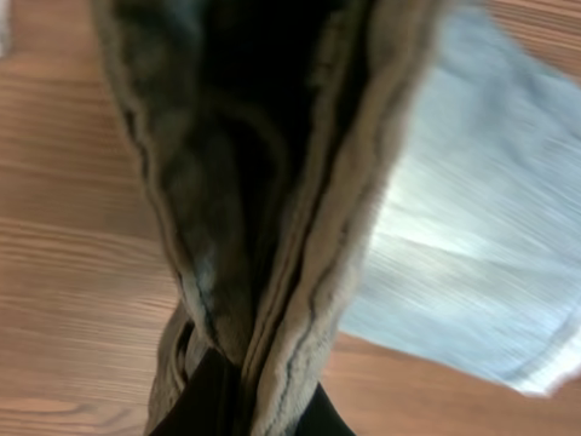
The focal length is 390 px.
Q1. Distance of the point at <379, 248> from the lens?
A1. I'd estimate 0.335 metres.

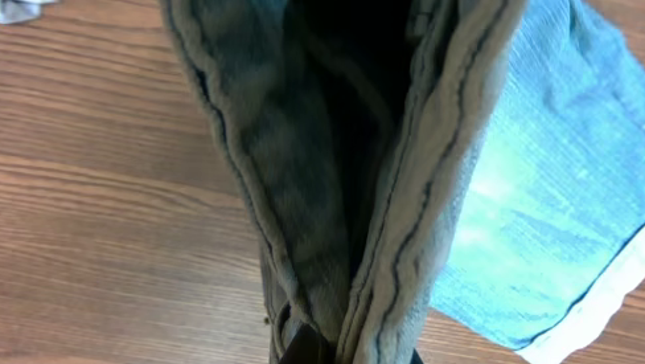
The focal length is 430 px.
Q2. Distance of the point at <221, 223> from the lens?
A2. I'd estimate 0.346 metres.

